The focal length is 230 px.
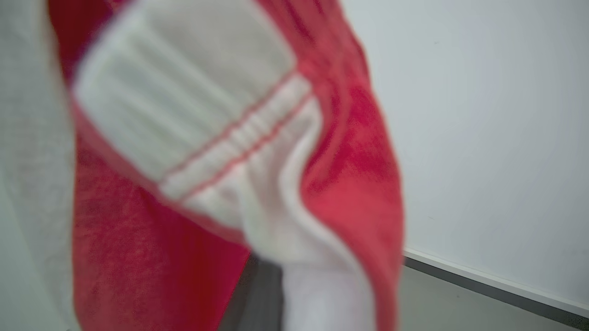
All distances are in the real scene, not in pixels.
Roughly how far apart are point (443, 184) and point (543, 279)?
1.009 ft

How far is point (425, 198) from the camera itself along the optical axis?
59.3 cm

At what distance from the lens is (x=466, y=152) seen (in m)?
0.485

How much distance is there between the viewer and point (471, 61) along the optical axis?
411 mm

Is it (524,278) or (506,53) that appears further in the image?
(524,278)

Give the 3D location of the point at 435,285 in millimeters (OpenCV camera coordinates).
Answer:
(391, 284, 612)

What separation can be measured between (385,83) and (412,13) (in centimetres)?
14.2

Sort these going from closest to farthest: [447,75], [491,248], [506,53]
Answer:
1. [506,53]
2. [447,75]
3. [491,248]

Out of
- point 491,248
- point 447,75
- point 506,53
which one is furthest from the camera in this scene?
point 491,248

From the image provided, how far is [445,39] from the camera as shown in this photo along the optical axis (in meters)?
0.423

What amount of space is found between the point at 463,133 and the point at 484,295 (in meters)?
0.423

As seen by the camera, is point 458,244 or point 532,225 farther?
point 458,244

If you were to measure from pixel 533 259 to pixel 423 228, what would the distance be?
239 millimetres

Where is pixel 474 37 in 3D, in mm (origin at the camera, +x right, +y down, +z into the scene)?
(328, -268, 393)

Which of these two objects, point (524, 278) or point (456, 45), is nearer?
point (456, 45)

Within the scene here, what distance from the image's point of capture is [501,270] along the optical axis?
0.535 m

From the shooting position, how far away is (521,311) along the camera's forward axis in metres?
0.496

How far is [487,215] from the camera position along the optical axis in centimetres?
50.8

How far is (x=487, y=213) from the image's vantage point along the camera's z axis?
1.665ft

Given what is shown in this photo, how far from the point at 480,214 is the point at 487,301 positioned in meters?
0.227

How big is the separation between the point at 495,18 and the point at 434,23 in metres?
0.099

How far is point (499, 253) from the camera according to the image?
1.720 feet

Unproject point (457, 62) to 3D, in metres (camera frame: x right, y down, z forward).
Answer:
(0.318, -0.237, 0.427)
